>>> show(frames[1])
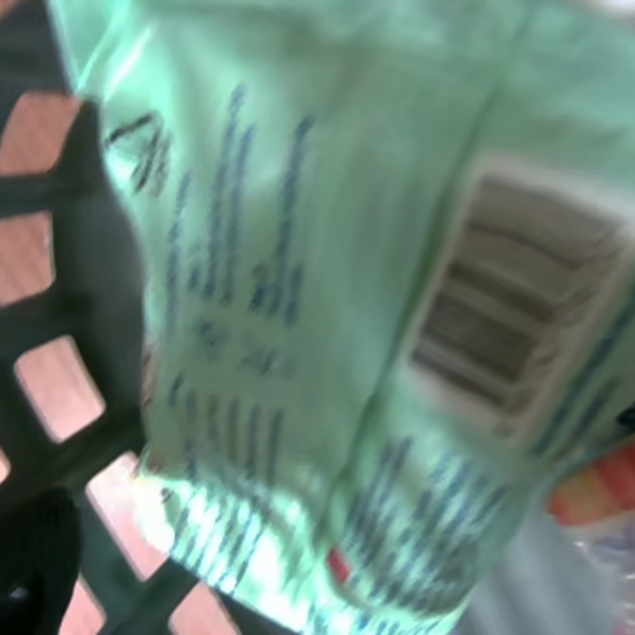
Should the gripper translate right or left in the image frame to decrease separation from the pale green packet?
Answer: right
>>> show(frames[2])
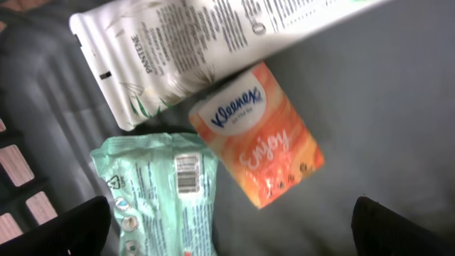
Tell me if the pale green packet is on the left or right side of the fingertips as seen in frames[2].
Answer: left
